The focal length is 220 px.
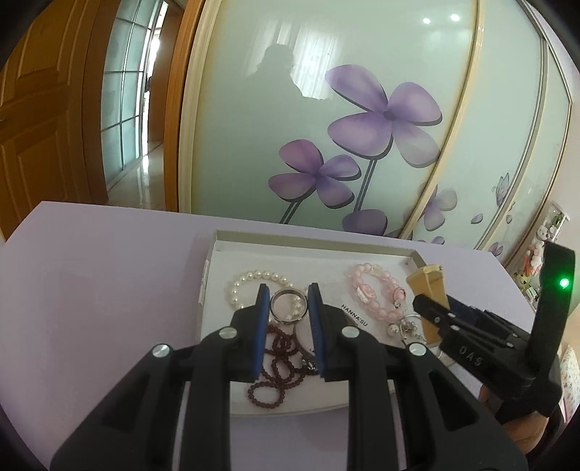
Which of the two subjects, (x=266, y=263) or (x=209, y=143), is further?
(x=209, y=143)

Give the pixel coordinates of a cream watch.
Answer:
(429,290)

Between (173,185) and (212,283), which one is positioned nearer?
(212,283)

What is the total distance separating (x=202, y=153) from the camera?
1.806 feet

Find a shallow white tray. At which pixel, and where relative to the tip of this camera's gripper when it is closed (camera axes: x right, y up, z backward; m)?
(311, 242), offset (0.028, 0.028, -0.147)

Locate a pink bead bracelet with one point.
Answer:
(377, 290)

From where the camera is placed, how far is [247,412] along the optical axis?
12.3cm

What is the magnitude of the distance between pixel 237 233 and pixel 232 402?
0.178m

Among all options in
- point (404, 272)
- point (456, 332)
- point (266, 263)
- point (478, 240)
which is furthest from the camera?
point (478, 240)

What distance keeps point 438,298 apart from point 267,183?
0.549 meters

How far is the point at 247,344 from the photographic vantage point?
0.073 m

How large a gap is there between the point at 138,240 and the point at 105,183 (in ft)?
5.656

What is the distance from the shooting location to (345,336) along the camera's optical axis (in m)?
0.074

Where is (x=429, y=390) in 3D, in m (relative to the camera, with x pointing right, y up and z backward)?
(0.041, -0.046, -0.044)

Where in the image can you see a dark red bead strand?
(279, 373)

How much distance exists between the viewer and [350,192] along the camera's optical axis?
69.1cm

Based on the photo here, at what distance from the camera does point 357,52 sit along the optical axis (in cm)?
41.4

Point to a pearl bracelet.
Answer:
(253, 277)

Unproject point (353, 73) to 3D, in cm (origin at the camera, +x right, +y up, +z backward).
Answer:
(16.9, 43.2, -45.3)

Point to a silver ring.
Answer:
[288,306]

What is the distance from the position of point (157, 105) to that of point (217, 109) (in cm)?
293.7

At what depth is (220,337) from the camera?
0.073 meters

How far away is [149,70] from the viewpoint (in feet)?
6.297
